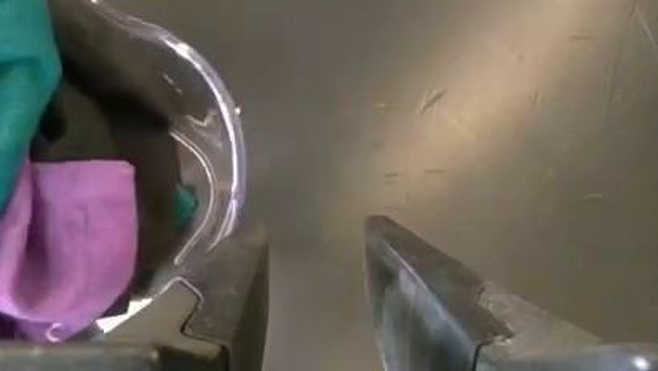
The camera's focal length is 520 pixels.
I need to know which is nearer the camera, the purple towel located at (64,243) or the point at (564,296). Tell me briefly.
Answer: The nearer one is the purple towel located at (64,243).
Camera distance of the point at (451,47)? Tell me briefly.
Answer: The point at (451,47) sits about 213 mm away.
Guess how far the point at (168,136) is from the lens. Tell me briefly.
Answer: Looks like 196 mm.
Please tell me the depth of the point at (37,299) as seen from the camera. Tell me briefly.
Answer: The camera is 124 mm from the point at (37,299).
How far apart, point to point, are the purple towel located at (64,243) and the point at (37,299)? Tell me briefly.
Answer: Looks like 15 mm.
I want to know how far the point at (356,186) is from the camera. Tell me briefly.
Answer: It's about 206 mm away.
